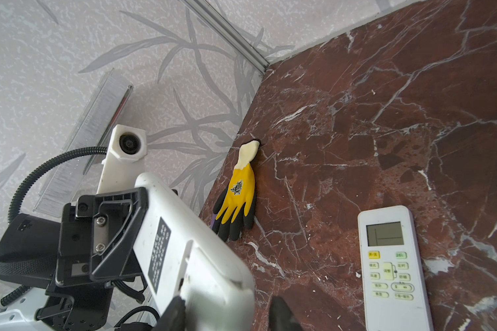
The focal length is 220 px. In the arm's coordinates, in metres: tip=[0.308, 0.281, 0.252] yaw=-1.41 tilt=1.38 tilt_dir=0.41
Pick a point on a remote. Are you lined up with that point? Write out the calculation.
Remote: at (189, 253)
Spot straight below the gripper: (221, 306)
Offset right in the picture ≈ -0.002 m
Offset up in the picture ≈ 0.019 m
Picture right, in the arm's axes = (cos(yaw), sin(yaw)) = (cos(-1.41), sin(-1.41)) = (0.160, -0.987)
Picture up, in the arm's axes = (-sin(yaw), cos(yaw)) = (0.987, 0.160)
Move = offset right × picture right + offset up × picture up = -0.002 × (0.160, -0.987) + 0.019 × (0.987, 0.160) = (0.018, 0.005) m
Goal = tip + move = (0.308, 0.281) + (0.018, 0.005) = (0.326, 0.286) m
Distance to move = √(0.018² + 0.005²) = 0.019 m
Lined up (within 0.02 m)? 0.019 < 0.02, so yes
